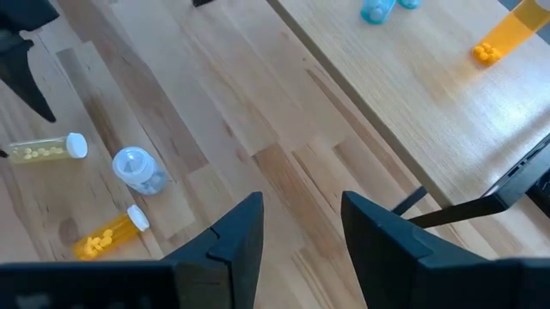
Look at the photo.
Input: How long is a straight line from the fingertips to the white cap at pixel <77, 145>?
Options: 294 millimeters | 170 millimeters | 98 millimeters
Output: 294 millimeters
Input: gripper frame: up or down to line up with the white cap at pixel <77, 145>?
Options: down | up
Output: down
